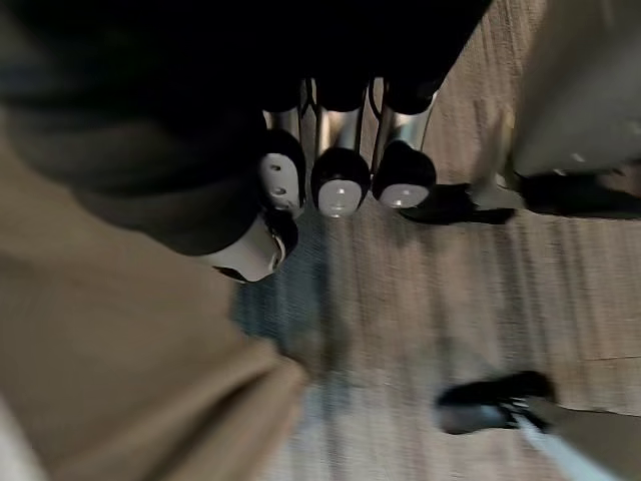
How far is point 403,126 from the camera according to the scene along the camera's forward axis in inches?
4.35

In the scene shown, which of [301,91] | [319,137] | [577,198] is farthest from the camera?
[577,198]

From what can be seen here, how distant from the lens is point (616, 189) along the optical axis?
19.1 centimetres

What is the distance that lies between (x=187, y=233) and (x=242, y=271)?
0.140 ft

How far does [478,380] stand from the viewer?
0.522 meters

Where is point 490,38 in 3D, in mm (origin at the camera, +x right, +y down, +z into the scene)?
(324, -389, 547)

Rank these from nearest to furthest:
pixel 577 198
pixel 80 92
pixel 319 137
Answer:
pixel 80 92
pixel 319 137
pixel 577 198

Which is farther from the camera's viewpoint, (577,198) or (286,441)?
(286,441)

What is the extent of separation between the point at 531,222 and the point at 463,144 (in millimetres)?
180

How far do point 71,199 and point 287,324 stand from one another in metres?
0.446

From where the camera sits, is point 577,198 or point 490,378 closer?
point 577,198

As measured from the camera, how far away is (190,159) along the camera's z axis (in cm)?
5.9

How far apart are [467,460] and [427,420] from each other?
89mm

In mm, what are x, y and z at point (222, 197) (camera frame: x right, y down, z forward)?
(-21, -13, 72)

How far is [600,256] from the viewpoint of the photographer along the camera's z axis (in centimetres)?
50.4

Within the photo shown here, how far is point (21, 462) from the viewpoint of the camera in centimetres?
14.4

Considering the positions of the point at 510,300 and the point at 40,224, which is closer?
the point at 40,224

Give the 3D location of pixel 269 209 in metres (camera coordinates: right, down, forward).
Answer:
(-0.017, -0.017, 0.121)

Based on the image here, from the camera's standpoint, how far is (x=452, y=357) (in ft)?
1.741

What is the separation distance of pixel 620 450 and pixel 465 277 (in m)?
0.331

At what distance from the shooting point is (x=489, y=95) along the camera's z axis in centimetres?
54.2

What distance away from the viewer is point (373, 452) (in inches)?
21.31

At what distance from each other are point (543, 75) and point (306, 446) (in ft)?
2.056
